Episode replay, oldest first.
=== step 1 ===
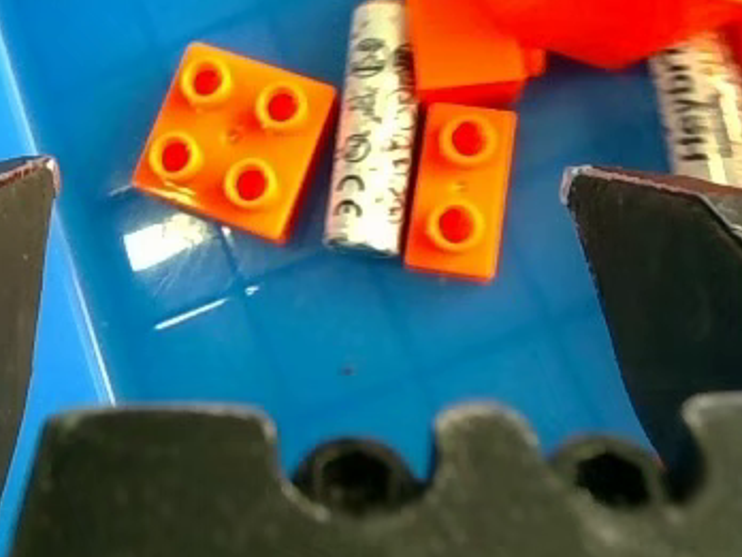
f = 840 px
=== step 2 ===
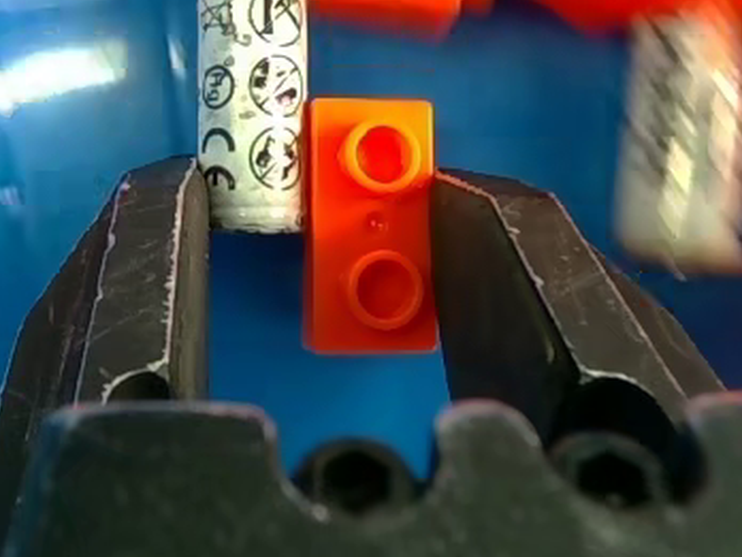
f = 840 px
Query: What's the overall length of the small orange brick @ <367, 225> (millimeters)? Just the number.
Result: 32
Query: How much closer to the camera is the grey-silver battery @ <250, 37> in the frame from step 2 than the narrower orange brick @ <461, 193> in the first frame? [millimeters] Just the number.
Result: 41
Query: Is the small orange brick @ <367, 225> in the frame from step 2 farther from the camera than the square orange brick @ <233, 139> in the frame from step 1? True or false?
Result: False.
